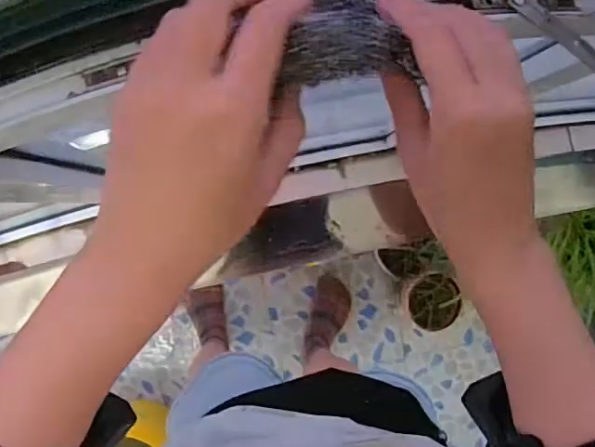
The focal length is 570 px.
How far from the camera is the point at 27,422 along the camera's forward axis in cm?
22.1

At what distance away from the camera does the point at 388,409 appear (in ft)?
1.494

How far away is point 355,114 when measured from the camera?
41.0 centimetres

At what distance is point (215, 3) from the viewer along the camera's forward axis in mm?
212

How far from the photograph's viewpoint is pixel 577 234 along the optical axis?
3.779ft
